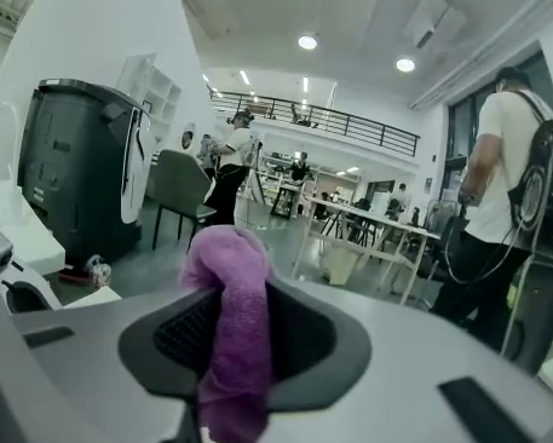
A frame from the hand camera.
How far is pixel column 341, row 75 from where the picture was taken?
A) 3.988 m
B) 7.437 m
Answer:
A
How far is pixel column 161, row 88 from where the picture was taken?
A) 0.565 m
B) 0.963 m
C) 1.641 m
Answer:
C
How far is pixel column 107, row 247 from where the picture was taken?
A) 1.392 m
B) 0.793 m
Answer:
B
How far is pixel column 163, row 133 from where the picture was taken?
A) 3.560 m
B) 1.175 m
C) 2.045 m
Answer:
C
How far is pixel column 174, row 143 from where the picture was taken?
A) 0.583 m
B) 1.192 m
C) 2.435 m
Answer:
C
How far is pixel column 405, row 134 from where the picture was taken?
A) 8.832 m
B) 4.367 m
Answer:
B
